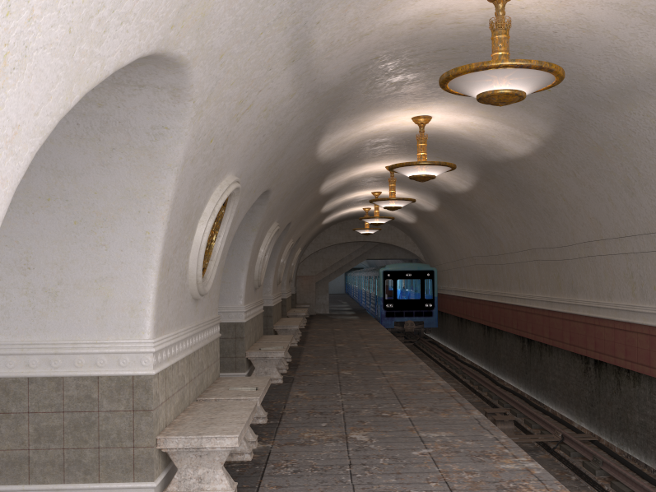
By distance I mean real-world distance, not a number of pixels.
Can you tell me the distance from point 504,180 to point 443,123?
2657mm

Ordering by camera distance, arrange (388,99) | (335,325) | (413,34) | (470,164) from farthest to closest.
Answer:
1. (335,325)
2. (470,164)
3. (388,99)
4. (413,34)

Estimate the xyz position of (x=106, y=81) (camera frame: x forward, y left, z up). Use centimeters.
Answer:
(432, 128, 95)

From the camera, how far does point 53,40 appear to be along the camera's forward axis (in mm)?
2639

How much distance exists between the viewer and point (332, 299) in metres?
50.4

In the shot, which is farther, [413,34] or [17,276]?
[413,34]

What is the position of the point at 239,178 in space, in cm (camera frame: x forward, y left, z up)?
(740, 89, 68)

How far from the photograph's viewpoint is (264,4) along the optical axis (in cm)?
440

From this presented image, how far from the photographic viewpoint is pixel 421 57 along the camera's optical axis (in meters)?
7.70

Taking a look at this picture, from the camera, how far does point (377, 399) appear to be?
9783mm

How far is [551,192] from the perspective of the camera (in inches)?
462

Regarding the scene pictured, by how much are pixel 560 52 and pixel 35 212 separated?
510cm

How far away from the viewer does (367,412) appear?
8849 mm

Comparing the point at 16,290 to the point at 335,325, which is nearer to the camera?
the point at 16,290

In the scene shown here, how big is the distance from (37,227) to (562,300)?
10.1 metres

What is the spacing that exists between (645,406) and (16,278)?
326 inches

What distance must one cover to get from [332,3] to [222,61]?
110 centimetres

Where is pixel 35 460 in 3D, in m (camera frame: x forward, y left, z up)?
(5.33, 2.11, -1.55)

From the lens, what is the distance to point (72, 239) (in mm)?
5311

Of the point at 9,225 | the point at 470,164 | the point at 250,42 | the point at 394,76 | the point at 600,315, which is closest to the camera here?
the point at 250,42

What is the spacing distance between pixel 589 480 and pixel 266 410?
4.48 m

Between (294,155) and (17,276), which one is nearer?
(17,276)

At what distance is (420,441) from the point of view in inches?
286
